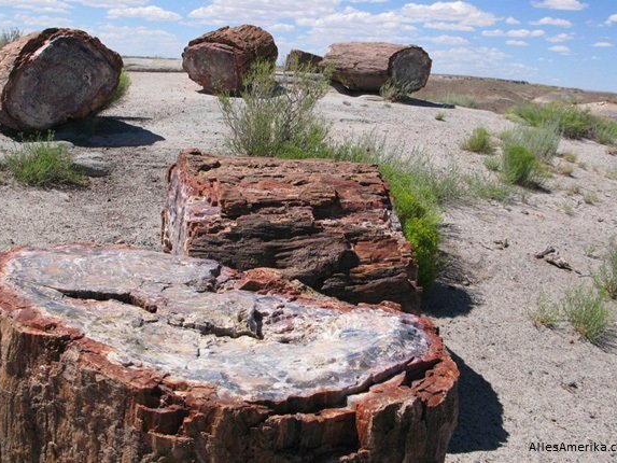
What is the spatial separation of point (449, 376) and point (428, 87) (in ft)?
105

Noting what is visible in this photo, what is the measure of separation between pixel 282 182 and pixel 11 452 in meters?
2.65

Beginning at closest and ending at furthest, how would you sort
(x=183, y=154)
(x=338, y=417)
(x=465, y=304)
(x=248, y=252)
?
1. (x=338, y=417)
2. (x=248, y=252)
3. (x=183, y=154)
4. (x=465, y=304)

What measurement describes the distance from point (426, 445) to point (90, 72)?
9.31 meters

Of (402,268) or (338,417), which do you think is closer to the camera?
(338,417)

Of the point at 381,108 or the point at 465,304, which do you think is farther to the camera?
the point at 381,108

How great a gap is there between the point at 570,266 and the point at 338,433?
6.22m

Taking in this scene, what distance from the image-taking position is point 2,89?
9.91 meters

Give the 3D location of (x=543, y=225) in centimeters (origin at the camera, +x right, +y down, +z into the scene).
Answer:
(292, -7, 942)

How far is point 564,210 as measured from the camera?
1043 centimetres

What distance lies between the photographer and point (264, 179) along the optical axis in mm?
4990

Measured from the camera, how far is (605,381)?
5616mm

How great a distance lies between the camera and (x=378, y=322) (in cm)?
288

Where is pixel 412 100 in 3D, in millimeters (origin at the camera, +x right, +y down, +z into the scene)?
(2528, -3167, 18307)

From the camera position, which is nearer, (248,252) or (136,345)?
(136,345)

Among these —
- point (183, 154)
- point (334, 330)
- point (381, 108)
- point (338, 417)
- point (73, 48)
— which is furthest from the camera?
point (381, 108)

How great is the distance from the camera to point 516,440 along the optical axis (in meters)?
4.67

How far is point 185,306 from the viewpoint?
295cm

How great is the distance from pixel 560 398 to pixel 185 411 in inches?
146

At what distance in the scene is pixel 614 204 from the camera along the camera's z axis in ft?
37.5

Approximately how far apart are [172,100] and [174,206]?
9.36 meters

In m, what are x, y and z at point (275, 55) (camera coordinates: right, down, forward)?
(-0.70, -3.67, 15.75)

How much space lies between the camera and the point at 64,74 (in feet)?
34.1
